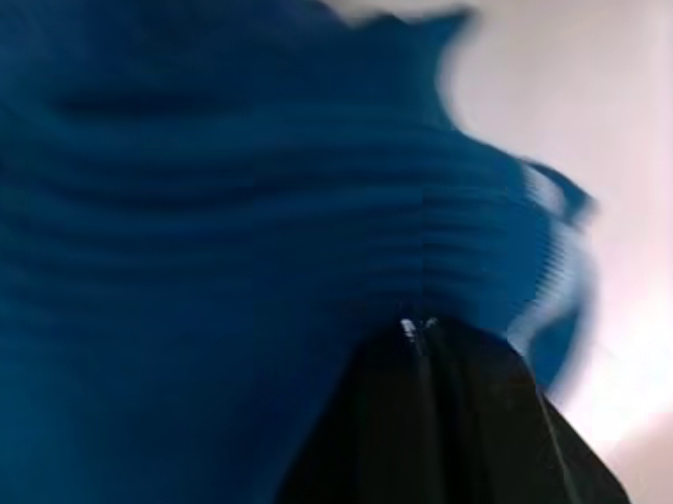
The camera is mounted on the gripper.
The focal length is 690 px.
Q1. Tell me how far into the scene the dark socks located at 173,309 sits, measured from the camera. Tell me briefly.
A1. The dark socks located at 173,309 appears at a camera distance of 8.8 cm.

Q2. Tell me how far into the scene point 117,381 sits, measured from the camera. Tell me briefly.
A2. Point 117,381 appears at a camera distance of 9.0 cm.

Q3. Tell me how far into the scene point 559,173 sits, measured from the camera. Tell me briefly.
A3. Point 559,173 appears at a camera distance of 18.5 cm.

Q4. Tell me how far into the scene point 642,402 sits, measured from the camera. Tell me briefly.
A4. Point 642,402 appears at a camera distance of 20.9 cm.

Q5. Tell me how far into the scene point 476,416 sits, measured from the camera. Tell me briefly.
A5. Point 476,416 appears at a camera distance of 6.7 cm.

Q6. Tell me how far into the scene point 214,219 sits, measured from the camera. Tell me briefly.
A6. Point 214,219 appears at a camera distance of 8.6 cm.

